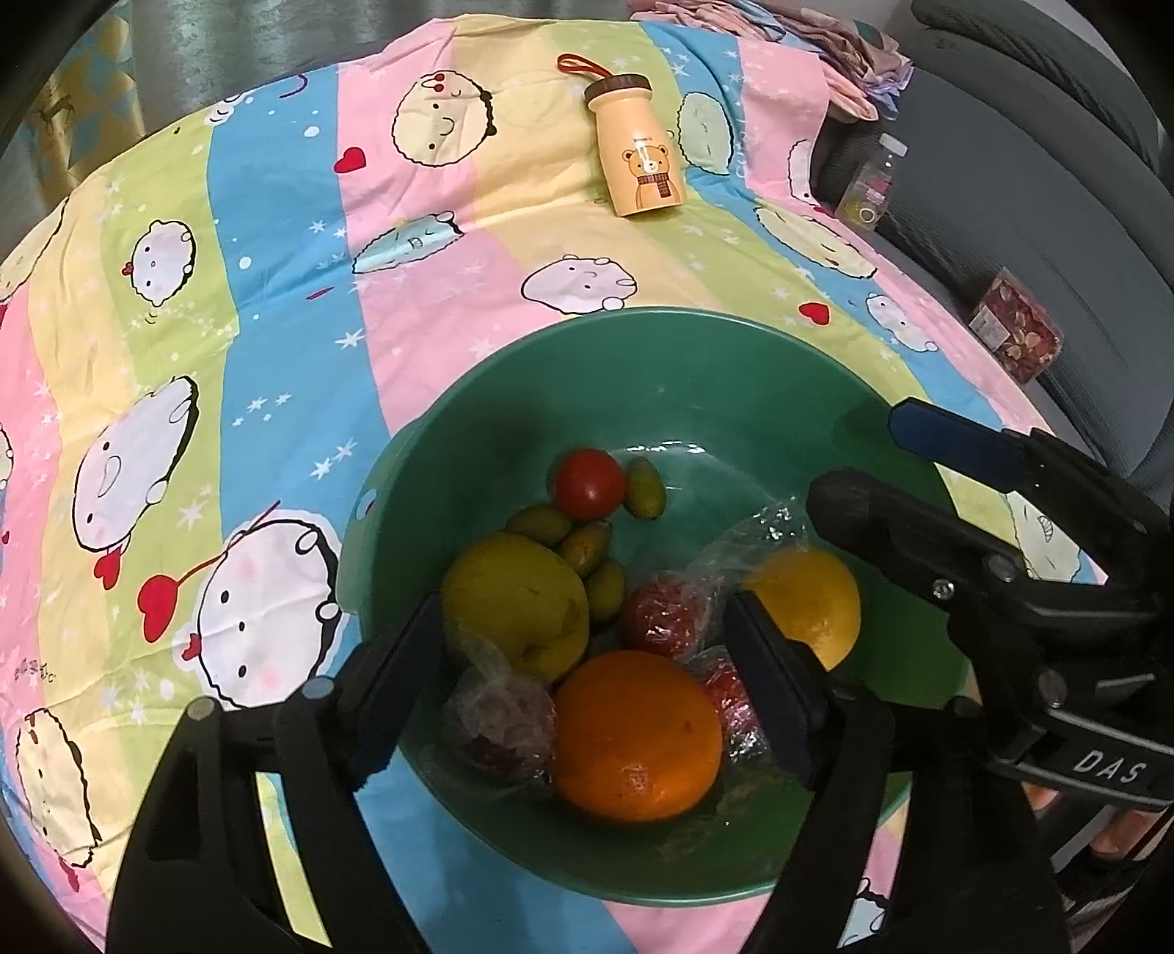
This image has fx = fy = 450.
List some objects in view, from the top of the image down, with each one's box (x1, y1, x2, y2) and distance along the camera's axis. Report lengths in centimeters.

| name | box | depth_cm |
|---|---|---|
| orange bear bottle | [558, 54, 685, 216] | 31.8 |
| clear plastic bottle | [836, 134, 907, 231] | 44.5 |
| green plastic basin | [340, 308, 965, 905] | 20.3 |
| red cherry tomato | [553, 448, 626, 522] | 19.5 |
| yellow-green round fruit | [442, 533, 590, 682] | 14.0 |
| orange fruit | [743, 546, 861, 670] | 14.3 |
| plastic-wrapped red candy | [619, 572, 715, 661] | 15.6 |
| plastic-wrapped red candy | [686, 646, 767, 760] | 15.7 |
| orange fruit | [552, 650, 723, 822] | 11.8 |
| plastic-wrapped red candy | [446, 667, 555, 784] | 10.3 |

